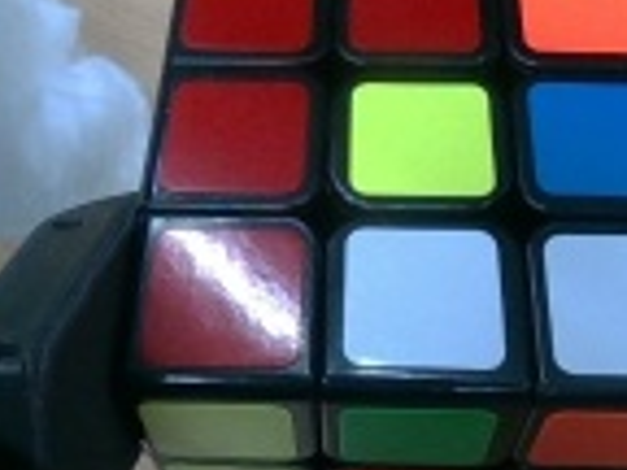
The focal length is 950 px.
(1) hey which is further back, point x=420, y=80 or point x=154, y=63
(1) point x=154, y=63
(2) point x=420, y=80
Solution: 1
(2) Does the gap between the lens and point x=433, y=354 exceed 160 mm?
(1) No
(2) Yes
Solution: 1
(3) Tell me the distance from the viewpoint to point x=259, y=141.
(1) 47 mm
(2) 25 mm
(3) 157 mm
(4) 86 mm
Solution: 4
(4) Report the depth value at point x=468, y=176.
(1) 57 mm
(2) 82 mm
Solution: 2
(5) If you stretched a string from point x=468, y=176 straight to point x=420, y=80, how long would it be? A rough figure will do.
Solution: 12 mm.
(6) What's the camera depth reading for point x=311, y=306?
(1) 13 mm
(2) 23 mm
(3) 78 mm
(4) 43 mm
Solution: 3
